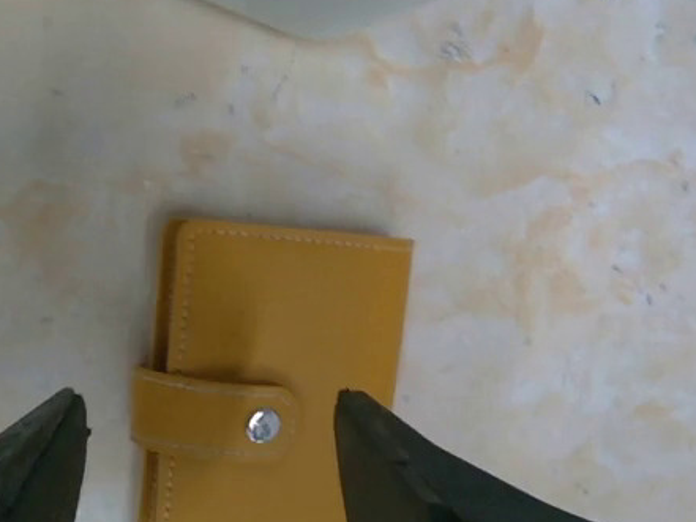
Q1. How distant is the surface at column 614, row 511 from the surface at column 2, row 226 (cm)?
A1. ~24.7 cm

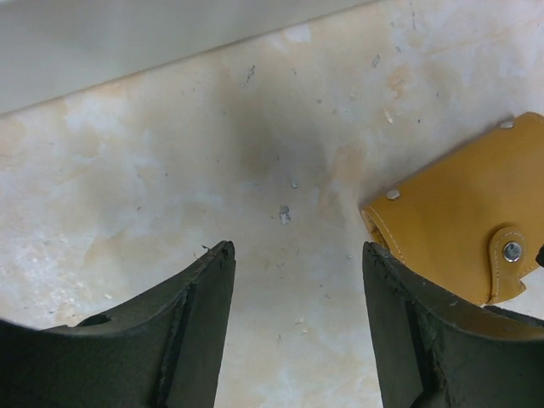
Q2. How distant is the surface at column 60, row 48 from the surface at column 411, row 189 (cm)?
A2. ~16.1 cm

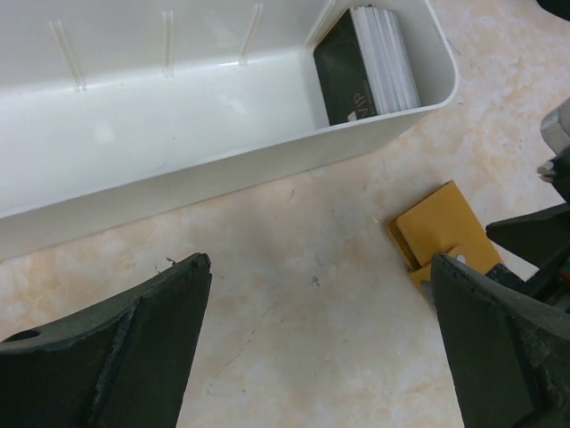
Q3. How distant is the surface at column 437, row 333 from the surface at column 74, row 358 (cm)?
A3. ~27.8 cm

